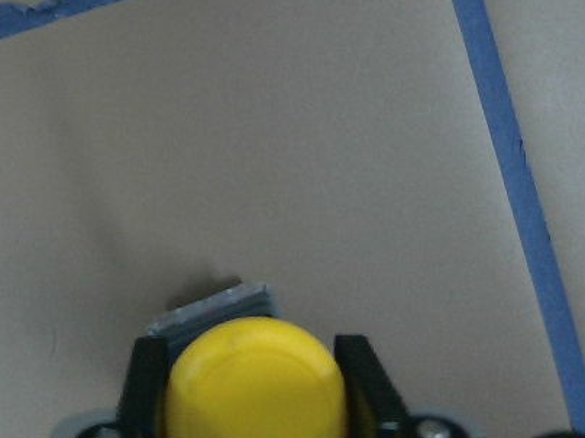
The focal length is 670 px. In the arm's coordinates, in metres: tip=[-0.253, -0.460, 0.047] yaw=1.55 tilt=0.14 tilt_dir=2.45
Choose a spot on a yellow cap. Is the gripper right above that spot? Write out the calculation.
Yellow cap: pixel (257, 389)
Where the gripper would land: (249, 377)
Offset right in the picture ≈ -0.001 m
Offset up in the picture ≈ 0.006 m
Picture right, in the arm's axes = (cos(yaw), sin(yaw)) = (cos(1.55), sin(1.55)) = (0.021, 1.000)
Picture up, in the arm's axes = (-sin(yaw), cos(yaw)) = (-1.000, 0.021)
Move = offset right × picture right + offset up × picture up = -0.001 × (0.021, 1.000) + 0.006 × (-1.000, 0.021) = (-0.006, -0.001) m
Target = tip + move = (-0.253, -0.460) + (-0.006, -0.001) = (-0.259, -0.461) m
Distance to move = √((-0.006)² + (-0.001)²) = 0.006 m
Lined up (within 0.02 m)? 0.006 < 0.02, so yes
